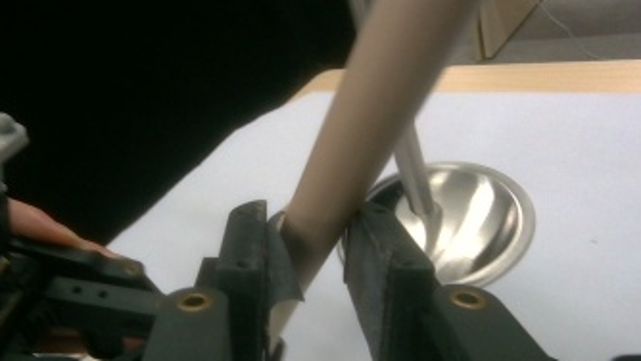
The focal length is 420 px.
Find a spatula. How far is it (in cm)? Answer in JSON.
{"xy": [382, 100], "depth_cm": 8.0}
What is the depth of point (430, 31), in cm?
7.2
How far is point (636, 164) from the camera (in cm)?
29.4
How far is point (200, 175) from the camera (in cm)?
52.2
